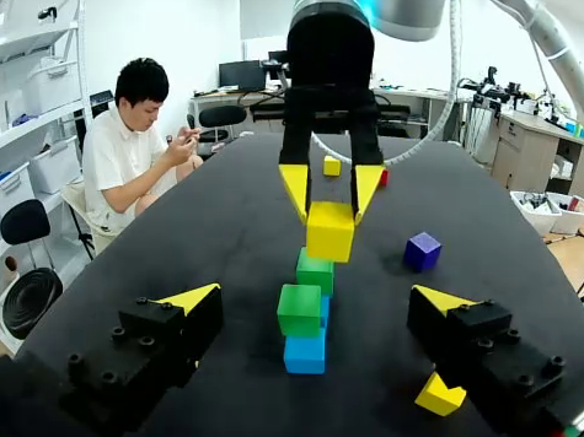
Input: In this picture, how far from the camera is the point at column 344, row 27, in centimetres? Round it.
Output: about 15 cm
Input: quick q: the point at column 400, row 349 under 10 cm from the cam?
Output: no
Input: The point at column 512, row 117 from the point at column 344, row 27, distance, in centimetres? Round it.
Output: about 209 cm
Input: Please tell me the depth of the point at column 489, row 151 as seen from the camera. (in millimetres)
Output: about 1835 mm
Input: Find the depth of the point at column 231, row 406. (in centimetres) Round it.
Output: about 16 cm
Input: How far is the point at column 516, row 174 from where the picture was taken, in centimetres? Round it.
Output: about 135 cm
